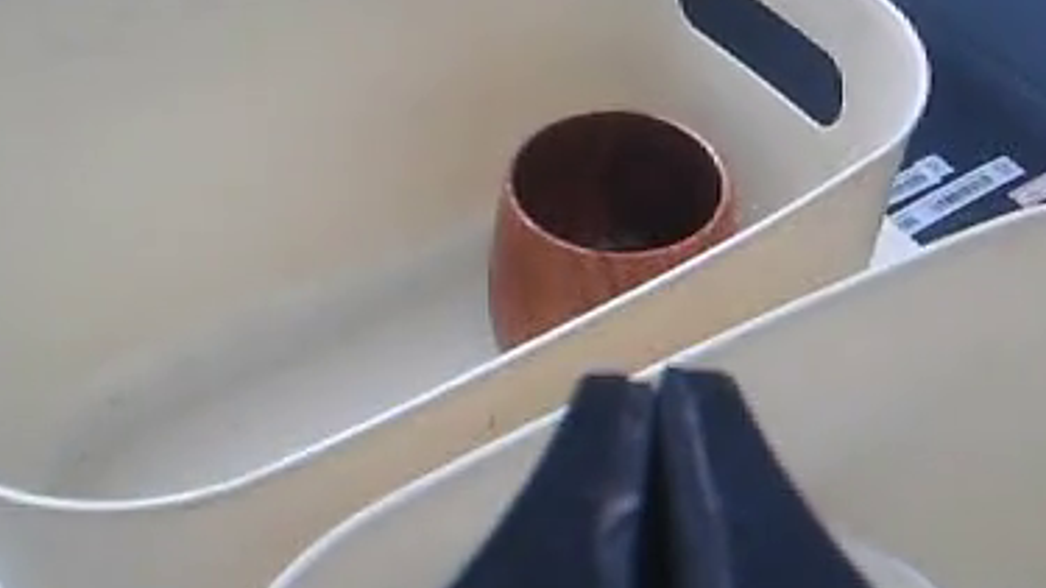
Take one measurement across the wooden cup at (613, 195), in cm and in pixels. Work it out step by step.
Actual span: about 7.2 cm
Opposite edges: (488, 259), (707, 147)
Span in pixels = sqrt((707 - 488)^2 + (259 - 147)^2) = 246 px
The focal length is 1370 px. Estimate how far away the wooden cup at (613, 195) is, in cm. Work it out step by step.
Depth = focal length * actual span / span in pixels = 1370 * 7.2 / 246 = 40.1 cm
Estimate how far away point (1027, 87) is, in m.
0.87
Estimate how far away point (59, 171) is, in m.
0.38
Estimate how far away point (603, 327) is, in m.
0.27
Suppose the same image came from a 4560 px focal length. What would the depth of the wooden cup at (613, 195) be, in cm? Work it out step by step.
Depth = focal length * actual span / span in pixels = 4560 * 7.2 / 246 = 133.5 cm
